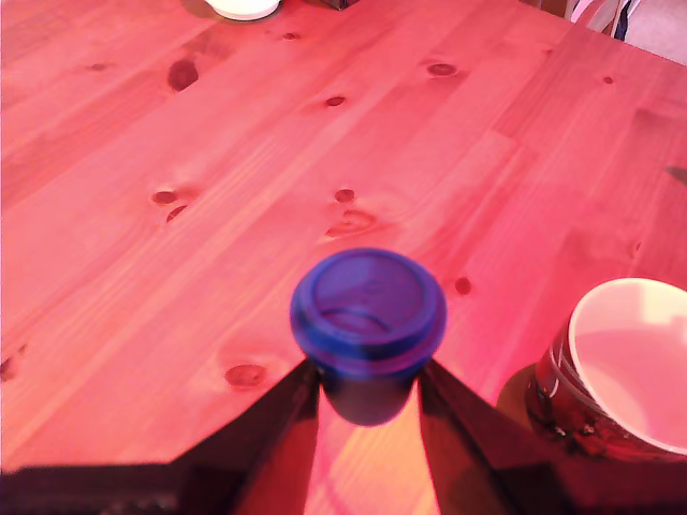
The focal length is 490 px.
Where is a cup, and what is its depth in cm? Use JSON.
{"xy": [368, 310], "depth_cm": 9.8}
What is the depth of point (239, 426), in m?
0.093
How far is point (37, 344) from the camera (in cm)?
28.1
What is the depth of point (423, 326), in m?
0.094
